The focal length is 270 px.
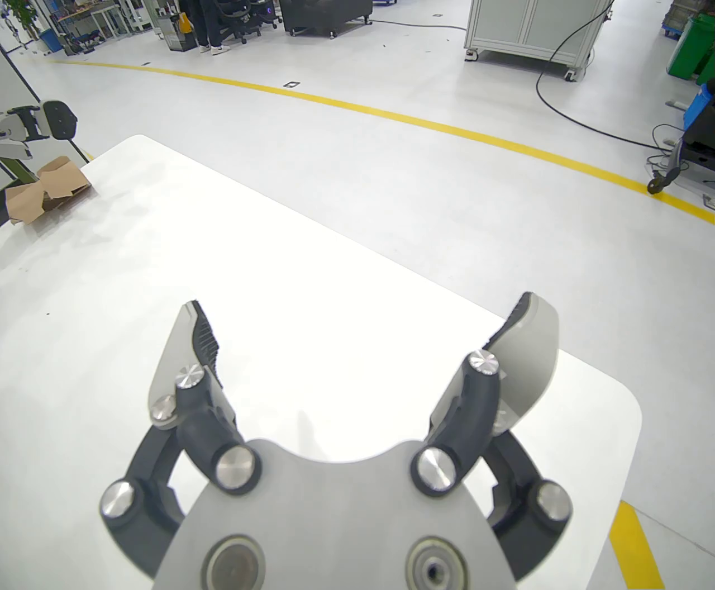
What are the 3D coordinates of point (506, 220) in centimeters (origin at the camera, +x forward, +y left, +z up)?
(119.0, -70.4, 27.1)

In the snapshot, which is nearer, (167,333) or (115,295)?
(167,333)

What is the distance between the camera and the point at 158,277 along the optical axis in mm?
367

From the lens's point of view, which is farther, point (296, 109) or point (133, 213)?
point (296, 109)

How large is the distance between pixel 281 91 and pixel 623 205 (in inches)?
90.71

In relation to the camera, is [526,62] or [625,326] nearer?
[625,326]

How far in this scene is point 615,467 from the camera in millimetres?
205

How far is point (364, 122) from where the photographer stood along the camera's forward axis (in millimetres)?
1709

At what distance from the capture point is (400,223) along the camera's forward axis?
47.87 inches

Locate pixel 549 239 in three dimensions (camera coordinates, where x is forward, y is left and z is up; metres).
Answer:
(1.114, -0.853, 0.174)

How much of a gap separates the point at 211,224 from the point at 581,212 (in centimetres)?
153.6

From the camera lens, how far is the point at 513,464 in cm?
7.2

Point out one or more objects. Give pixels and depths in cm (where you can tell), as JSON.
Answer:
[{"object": "carton", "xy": [47, 190]}, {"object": "pale floor", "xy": [448, 185], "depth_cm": 134.0}, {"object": "bench", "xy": [313, 263], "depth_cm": 35.4}]

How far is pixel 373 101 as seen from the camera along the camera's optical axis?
183.3 centimetres

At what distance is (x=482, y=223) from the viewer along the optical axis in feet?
3.912

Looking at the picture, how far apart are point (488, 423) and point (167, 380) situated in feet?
0.313

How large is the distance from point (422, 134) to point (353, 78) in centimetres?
96.6

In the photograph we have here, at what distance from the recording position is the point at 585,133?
1540 millimetres
